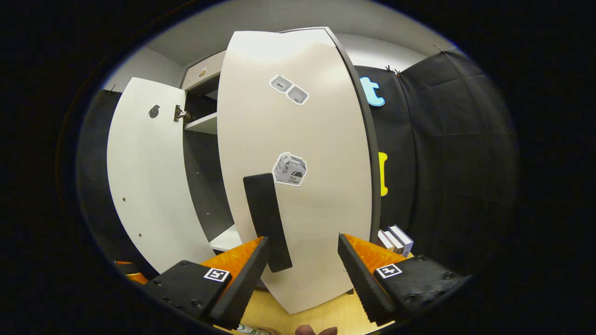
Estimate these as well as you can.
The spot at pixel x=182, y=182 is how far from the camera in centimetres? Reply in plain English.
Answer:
Roughly 33.1 cm from the viewpoint.
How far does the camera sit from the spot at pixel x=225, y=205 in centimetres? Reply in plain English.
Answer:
53.6 cm from the camera.
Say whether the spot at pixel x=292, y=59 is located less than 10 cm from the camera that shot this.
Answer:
Nope
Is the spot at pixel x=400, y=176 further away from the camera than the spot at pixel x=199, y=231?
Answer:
Yep
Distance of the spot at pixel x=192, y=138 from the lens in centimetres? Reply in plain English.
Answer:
Close to 38.6 cm.
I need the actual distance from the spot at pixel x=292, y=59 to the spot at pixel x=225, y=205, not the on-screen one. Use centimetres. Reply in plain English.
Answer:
Looks like 59.9 cm.
